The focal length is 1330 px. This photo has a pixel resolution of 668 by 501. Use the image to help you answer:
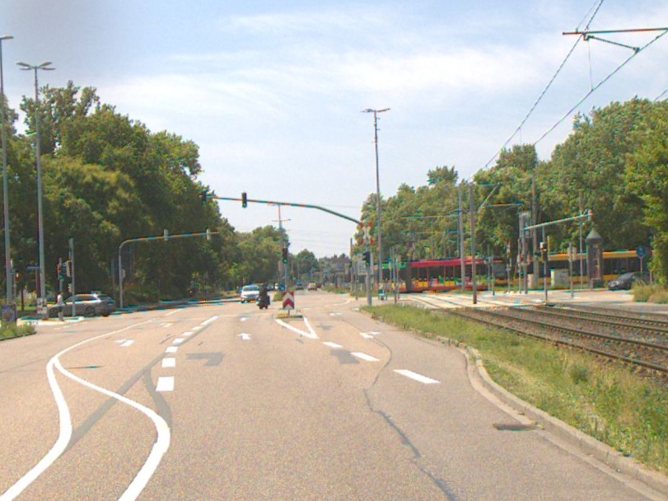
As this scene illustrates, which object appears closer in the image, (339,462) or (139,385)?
(339,462)

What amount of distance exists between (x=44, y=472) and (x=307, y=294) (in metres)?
48.1

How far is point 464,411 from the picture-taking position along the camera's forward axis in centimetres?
1595

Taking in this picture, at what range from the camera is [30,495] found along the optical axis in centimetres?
989

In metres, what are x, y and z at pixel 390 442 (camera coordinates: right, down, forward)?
(0.56, 1.81, 13.09)

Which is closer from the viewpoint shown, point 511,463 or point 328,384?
point 511,463

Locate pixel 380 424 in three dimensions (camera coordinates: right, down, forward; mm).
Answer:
(509, 1853, 14808)

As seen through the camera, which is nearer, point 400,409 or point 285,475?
point 285,475

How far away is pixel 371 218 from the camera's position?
7616cm

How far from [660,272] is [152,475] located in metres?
69.7

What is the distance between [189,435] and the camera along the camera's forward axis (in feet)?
45.6

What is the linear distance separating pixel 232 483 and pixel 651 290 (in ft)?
222

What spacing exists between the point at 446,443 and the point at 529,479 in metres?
2.45

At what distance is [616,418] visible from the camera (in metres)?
13.5

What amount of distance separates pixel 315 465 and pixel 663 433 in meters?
2.99

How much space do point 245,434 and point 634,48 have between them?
14063 mm

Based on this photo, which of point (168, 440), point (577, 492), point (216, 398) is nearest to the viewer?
point (577, 492)

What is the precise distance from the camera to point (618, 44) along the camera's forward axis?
992 inches

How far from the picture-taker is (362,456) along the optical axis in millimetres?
12053

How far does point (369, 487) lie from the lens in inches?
402

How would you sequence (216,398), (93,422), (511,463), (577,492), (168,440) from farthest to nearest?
(216,398), (93,422), (168,440), (511,463), (577,492)

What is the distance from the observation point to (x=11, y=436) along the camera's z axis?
1439 centimetres

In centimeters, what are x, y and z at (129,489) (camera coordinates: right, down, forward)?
(-157, 176, 1016)
